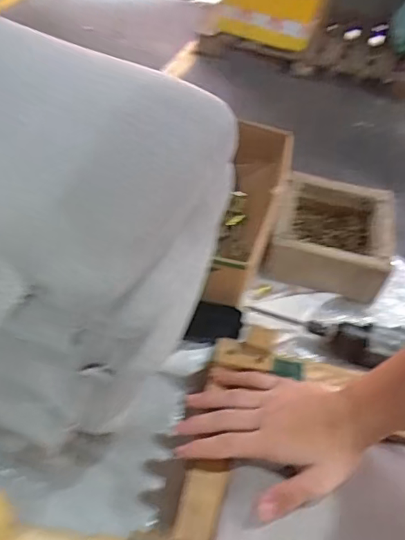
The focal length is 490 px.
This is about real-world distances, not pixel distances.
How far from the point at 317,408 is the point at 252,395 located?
6.7 centimetres

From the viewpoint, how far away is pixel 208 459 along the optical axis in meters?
0.475

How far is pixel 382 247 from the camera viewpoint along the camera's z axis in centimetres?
68.3

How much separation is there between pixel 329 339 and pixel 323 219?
21.8cm

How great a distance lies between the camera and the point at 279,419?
1.591 feet

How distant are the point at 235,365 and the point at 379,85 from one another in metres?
2.448

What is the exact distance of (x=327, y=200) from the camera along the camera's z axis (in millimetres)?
775

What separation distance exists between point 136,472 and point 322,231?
1.470 ft

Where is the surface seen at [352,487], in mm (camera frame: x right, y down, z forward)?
(140, 203, 466)

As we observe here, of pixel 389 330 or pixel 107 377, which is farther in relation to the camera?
pixel 389 330

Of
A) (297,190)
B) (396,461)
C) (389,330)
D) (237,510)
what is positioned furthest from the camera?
(297,190)

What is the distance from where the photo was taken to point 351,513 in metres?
0.454

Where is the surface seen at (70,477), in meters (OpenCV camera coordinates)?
(-0.140, 0.220, 0.514)

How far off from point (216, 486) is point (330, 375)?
180 mm

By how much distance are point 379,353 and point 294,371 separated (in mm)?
124

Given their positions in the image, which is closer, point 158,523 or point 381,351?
point 158,523

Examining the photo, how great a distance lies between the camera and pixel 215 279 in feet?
1.976

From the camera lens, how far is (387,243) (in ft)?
2.249

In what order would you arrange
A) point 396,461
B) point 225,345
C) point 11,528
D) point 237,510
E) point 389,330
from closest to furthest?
1. point 11,528
2. point 237,510
3. point 396,461
4. point 225,345
5. point 389,330

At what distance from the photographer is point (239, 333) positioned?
0.617m

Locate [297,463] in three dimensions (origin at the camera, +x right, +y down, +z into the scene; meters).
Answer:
(0.088, 0.181, 0.463)

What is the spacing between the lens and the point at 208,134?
1.026ft

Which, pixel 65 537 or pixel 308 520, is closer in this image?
pixel 65 537
